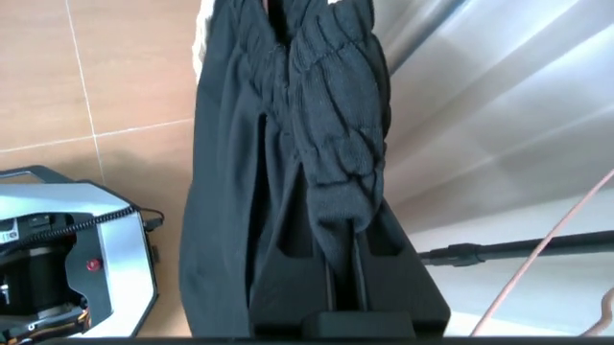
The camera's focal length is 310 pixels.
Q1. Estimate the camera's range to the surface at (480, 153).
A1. 68.8 cm.

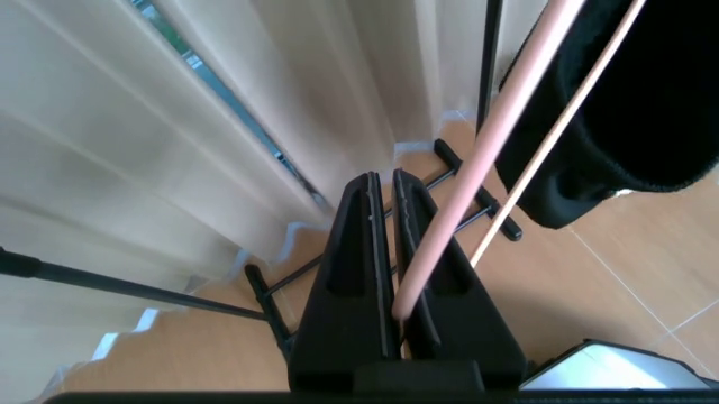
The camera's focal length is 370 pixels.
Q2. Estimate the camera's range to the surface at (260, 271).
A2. 126.1 cm.

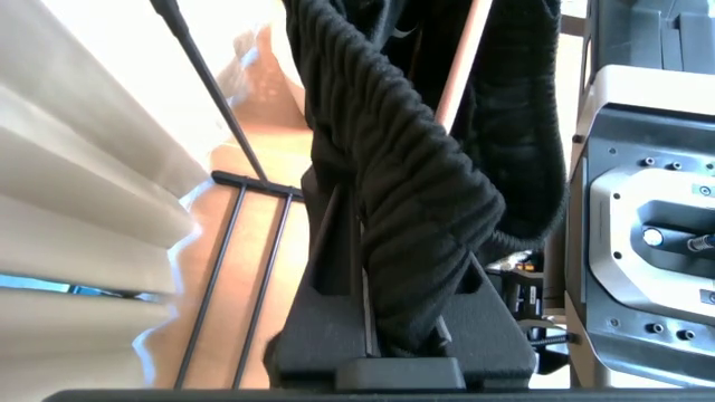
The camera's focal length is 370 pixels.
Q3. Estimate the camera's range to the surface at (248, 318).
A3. 115.0 cm.

